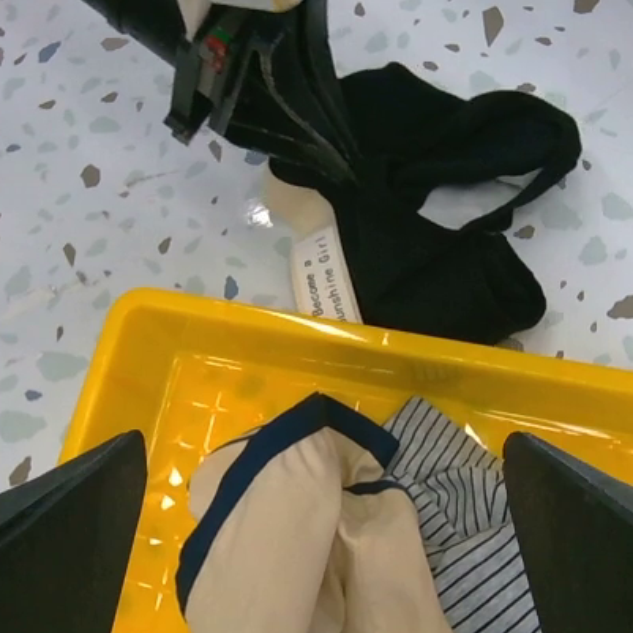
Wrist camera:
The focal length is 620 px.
**Which way, right or left in the camera view, would the striped underwear at (491, 521) need to slide to close the horizontal gap with the beige underwear at (318, 584)?**
left

**If the arms must not cross, with one working from the image's left and the other from its right, which object goes to the right arm, the beige underwear at (318, 584) or the striped underwear at (491, 521)?**
the striped underwear

